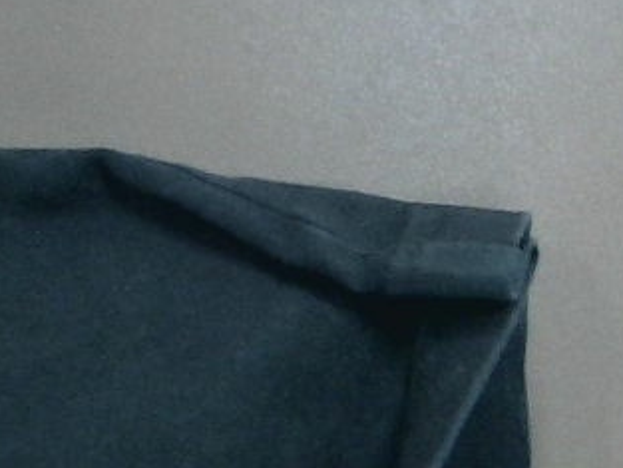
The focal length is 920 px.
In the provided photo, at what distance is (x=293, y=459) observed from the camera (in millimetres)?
164

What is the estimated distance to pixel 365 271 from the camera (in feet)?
0.56

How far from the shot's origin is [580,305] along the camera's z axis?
0.619 feet

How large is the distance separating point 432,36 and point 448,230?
0.05 m

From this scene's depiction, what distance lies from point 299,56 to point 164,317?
62 millimetres

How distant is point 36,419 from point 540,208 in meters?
0.11

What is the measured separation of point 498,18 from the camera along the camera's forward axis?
0.20m

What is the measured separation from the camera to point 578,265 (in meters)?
0.19

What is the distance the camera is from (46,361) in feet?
0.54

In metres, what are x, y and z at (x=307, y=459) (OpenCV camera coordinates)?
(-0.001, 0.040, 0.165)

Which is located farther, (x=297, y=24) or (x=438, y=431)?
(x=297, y=24)

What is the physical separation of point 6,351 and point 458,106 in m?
0.10

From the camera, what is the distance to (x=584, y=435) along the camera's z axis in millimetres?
183

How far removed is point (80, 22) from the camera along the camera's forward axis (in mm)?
187

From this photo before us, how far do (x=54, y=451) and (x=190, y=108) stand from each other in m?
0.07

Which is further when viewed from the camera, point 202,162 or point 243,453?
point 202,162

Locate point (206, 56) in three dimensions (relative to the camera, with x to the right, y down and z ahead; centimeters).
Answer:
(-2.2, -3.7, 18.9)

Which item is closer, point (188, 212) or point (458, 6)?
point (188, 212)

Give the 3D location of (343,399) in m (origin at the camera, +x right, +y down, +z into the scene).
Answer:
(0.006, 0.030, 0.169)

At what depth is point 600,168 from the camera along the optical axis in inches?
7.69

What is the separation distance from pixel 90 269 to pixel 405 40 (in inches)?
3.19
